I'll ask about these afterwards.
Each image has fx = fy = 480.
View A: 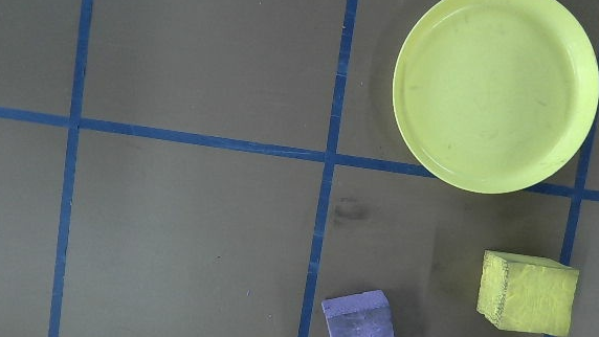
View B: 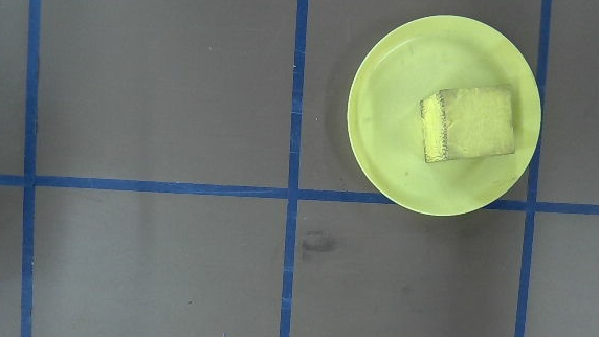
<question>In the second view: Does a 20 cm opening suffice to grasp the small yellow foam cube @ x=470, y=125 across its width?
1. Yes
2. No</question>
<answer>1.</answer>
